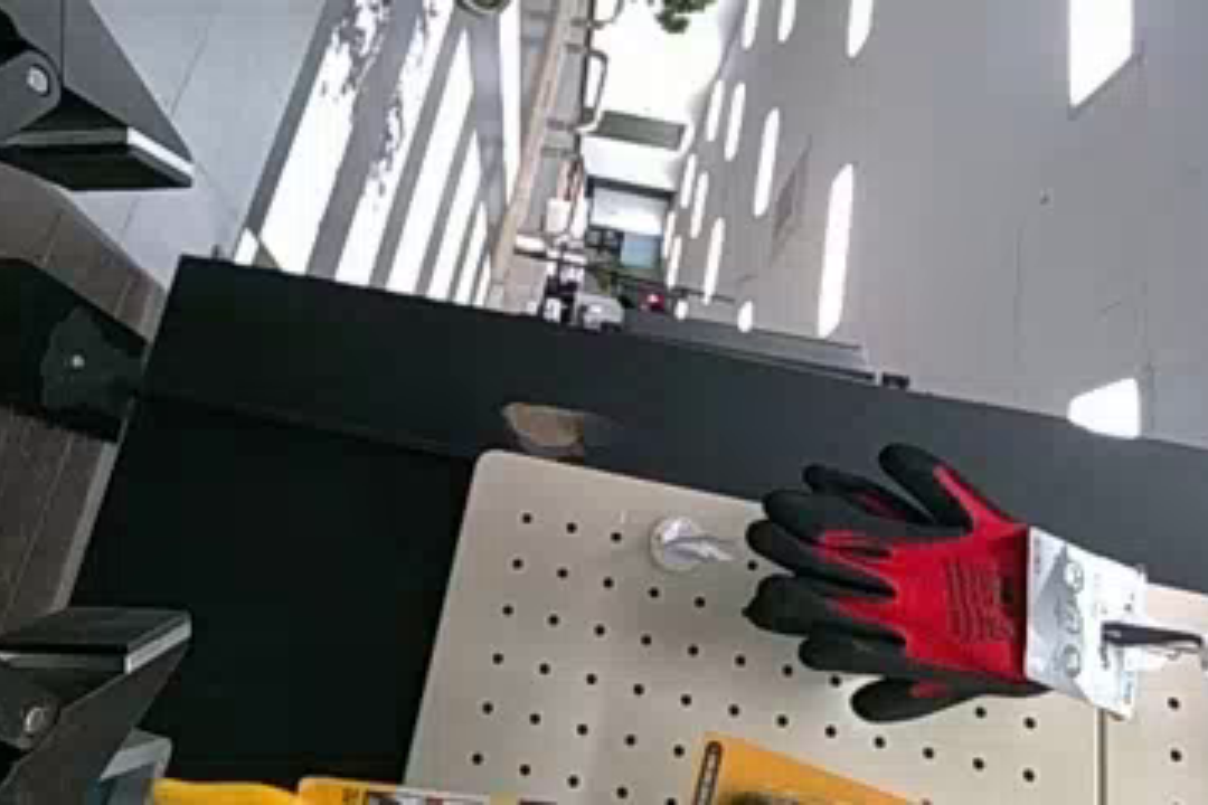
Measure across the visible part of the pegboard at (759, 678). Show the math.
True size ≈ 39.3 cm
Edges: (445, 616), (1097, 746)
Size in the image = √((1097 − 445)² + (746 − 616)²) = 665 px
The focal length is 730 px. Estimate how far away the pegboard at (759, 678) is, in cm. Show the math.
Depth = focal length × true size / size in the image = 730 × 39.3 / 665 = 43.1 cm
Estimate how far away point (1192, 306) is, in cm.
175.9
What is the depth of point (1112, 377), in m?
1.924
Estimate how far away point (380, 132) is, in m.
3.020
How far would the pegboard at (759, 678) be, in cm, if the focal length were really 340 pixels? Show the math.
Depth = focal length × true size / size in the image = 340 × 39.3 / 665 = 20.1 cm
